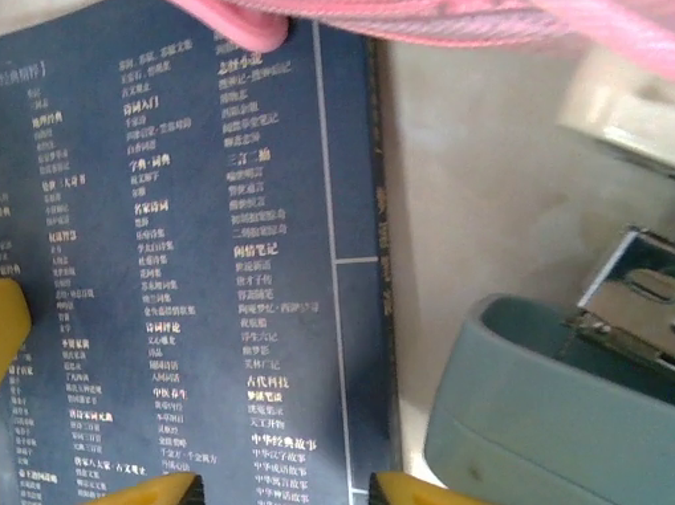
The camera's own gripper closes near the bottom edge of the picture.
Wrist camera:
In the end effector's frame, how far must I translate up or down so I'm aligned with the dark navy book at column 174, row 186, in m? 0.043 m up
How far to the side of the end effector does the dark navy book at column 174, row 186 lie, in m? 0.027 m left
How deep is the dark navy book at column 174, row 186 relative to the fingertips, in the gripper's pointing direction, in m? approximately 0.056 m
